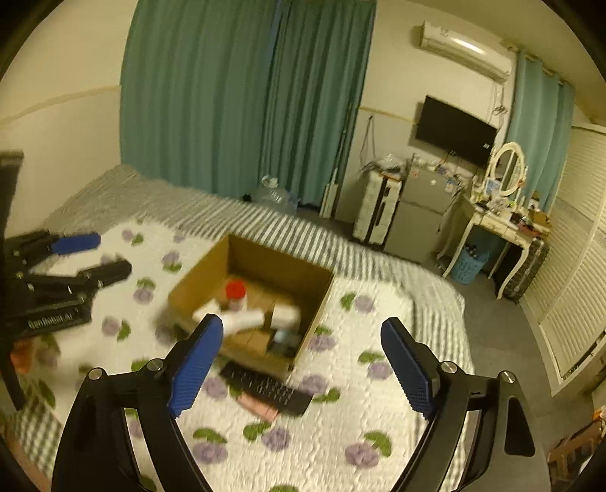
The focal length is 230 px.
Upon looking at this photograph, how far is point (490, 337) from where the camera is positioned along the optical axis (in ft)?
4.166

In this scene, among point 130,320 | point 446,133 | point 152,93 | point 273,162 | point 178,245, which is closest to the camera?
point 130,320

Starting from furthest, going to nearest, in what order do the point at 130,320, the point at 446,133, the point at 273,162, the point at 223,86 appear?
the point at 273,162, the point at 446,133, the point at 223,86, the point at 130,320

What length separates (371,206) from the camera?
1787 mm

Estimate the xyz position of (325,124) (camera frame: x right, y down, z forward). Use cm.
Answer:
(21.8, -127.1, 203.1)

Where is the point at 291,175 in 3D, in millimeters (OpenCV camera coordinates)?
(-126, -845, 2400)

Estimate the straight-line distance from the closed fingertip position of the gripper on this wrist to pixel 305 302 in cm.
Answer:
34.5

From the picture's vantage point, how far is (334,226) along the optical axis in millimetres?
2290

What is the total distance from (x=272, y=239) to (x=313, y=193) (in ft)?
6.365

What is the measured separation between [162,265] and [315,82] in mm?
2201

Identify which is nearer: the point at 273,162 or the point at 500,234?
the point at 500,234

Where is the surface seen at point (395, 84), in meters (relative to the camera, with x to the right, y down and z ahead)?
(0.821, -1.517, 1.558)

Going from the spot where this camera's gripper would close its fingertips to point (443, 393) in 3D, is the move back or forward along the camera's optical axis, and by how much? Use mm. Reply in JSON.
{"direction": "back", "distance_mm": 69}

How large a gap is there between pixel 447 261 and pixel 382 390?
2099mm

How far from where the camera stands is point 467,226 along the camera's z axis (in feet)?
4.975

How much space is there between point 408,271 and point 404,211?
1316 mm

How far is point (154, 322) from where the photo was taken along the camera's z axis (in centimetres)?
37.2

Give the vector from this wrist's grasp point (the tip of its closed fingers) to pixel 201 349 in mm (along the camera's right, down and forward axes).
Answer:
(-46, 5, -40)

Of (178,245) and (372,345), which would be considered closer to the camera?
(372,345)

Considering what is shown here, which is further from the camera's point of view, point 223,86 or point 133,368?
point 223,86

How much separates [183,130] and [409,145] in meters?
1.842

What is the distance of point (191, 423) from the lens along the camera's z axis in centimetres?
25.3

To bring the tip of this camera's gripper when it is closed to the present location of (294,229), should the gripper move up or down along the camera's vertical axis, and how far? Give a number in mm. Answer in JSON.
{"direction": "up", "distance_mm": 103}

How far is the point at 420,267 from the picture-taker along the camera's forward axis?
6.274ft

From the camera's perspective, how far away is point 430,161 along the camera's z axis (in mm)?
1635

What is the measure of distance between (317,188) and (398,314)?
2101 millimetres

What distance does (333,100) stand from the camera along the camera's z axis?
1.874m
